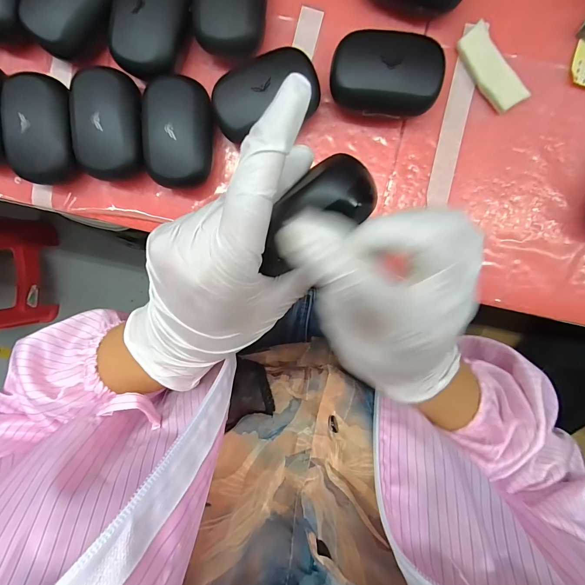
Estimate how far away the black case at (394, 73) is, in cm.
24.7
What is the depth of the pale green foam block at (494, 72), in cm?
25.3
